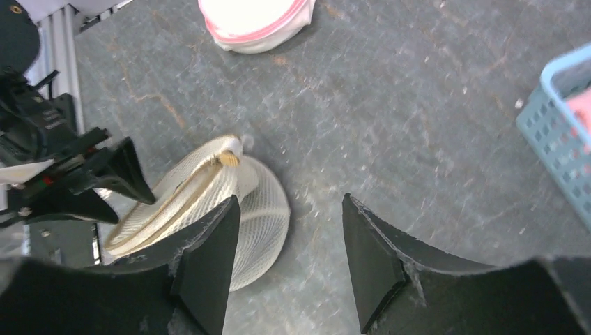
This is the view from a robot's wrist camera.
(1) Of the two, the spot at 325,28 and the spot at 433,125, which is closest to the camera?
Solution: the spot at 433,125
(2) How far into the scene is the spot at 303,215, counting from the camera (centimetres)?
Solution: roughly 35.5 centimeters
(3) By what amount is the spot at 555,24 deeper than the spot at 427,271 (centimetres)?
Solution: roughly 27.8 centimeters
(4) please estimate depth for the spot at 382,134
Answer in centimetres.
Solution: roughly 35.5 centimeters
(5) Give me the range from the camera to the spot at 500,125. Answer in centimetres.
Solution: roughly 32.3 centimeters
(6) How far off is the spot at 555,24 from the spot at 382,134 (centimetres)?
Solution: roughly 22.5 centimeters
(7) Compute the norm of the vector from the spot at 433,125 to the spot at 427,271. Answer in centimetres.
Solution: roughly 32.2 centimeters
